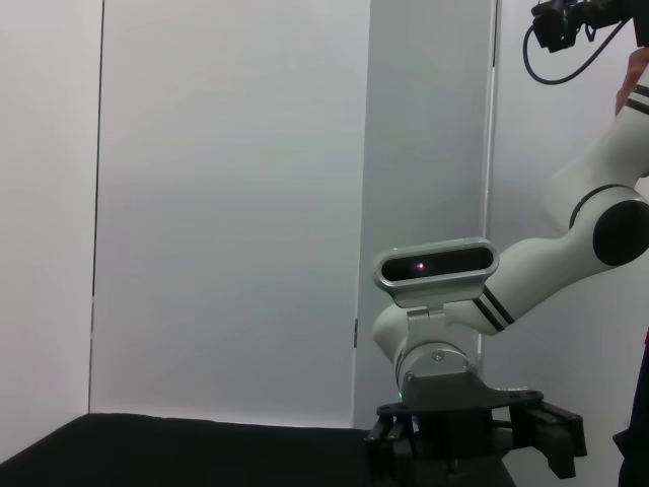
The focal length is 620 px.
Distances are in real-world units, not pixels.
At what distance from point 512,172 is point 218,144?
0.69m

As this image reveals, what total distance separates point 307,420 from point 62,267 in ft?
1.33

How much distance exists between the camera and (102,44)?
0.92 metres

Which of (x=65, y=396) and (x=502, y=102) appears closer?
(x=65, y=396)

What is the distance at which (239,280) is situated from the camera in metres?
0.92

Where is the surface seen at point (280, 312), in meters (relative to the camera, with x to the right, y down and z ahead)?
(-0.055, 0.099, 0.913)

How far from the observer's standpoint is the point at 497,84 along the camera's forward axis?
4.542 feet

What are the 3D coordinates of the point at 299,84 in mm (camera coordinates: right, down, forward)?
(-27, -239, 915)

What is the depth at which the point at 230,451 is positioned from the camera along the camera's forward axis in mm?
792

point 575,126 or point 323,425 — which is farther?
point 575,126

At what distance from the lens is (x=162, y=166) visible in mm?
922

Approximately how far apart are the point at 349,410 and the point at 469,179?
65.4 centimetres

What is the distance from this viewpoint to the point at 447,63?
4.440 feet

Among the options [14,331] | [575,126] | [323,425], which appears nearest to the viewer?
[14,331]

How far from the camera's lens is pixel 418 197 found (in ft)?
4.42

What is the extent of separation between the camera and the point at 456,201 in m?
1.35

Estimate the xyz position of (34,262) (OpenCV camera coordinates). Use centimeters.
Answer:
(-34.9, 2.0, 76.9)

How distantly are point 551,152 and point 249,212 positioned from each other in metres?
0.70

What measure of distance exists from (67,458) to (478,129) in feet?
3.35

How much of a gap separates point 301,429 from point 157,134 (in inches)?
19.03

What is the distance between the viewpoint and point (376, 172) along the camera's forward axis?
1348 millimetres

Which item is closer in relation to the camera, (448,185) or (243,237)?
(243,237)

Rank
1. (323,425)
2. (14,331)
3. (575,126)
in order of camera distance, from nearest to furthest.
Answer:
(14,331) < (323,425) < (575,126)
